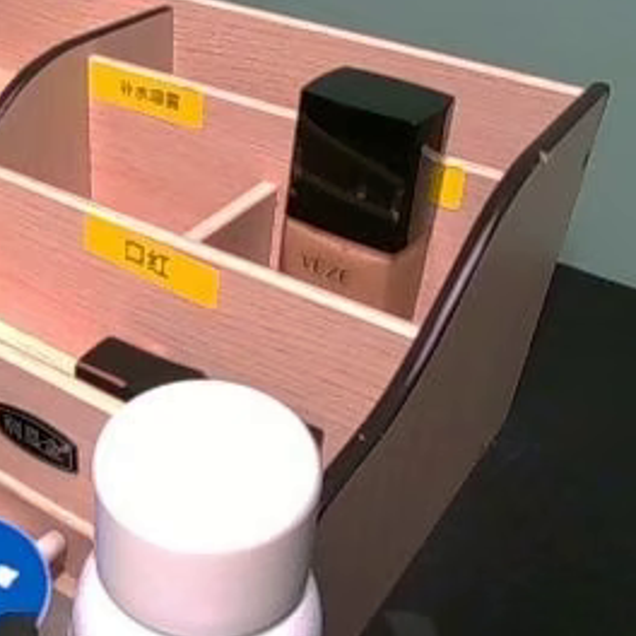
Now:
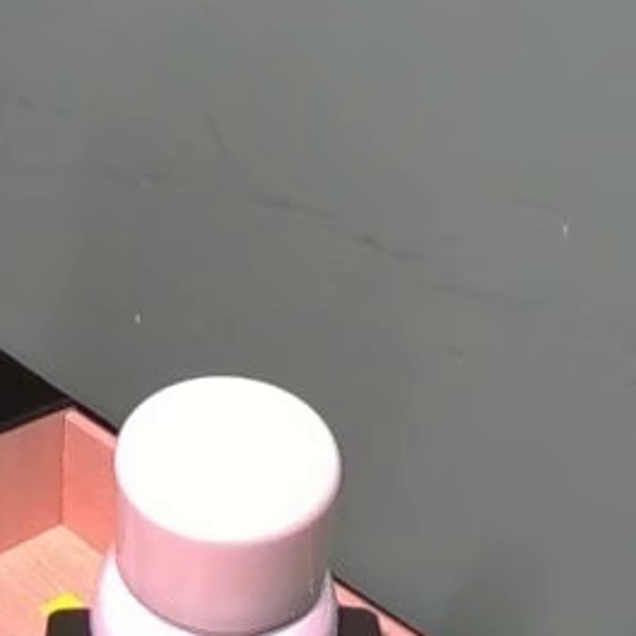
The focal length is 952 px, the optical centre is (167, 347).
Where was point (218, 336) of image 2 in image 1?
out of view
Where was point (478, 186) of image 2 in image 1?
out of view
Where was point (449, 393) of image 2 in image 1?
out of view
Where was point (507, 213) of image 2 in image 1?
out of view
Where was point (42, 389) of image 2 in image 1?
out of view
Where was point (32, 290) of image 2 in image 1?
out of view
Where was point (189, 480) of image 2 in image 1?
moved
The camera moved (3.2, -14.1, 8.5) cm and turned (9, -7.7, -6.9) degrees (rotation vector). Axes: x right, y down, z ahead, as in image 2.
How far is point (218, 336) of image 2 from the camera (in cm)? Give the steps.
Match in image 1: out of view, so can't triangulate
Depth by eye ≈ 52.9 cm
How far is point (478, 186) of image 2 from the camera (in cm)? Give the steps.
Match in image 1: out of view, so can't triangulate
Depth by eye ≈ 38.9 cm
